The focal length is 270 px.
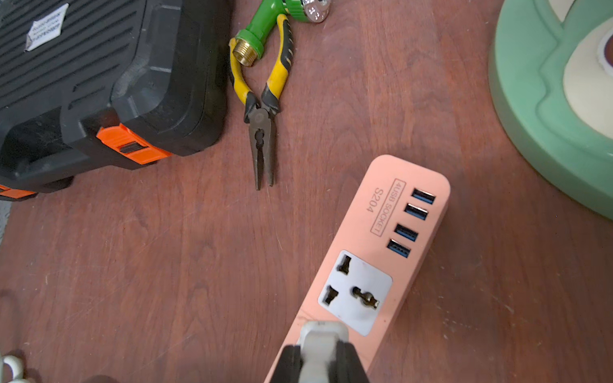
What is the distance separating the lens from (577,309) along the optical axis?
0.134 m

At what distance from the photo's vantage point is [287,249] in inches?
8.54

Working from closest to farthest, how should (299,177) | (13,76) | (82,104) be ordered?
(299,177), (82,104), (13,76)

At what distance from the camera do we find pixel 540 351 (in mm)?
135

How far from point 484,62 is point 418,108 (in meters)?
0.053

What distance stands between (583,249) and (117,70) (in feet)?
1.166

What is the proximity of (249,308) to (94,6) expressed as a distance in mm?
327

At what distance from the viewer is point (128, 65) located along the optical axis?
0.792 feet

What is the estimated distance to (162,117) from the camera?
0.232 m

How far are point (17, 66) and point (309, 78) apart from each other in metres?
0.350

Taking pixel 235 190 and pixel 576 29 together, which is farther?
pixel 235 190

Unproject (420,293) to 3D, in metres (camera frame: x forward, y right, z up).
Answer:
(0.167, 0.074, -0.061)

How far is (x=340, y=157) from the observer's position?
222mm

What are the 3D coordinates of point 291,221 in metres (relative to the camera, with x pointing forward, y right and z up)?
(0.223, -0.011, -0.024)

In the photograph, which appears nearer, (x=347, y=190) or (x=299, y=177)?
(x=347, y=190)

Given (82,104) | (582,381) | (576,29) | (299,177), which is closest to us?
(582,381)

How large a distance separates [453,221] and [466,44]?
12.9 cm

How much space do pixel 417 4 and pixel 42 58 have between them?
0.391m

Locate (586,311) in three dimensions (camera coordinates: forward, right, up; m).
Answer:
(0.132, 0.149, -0.059)

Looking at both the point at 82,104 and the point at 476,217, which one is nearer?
the point at 476,217

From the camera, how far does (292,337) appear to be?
0.163m

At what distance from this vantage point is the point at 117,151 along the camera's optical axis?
26.8cm

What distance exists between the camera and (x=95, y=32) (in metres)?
0.286
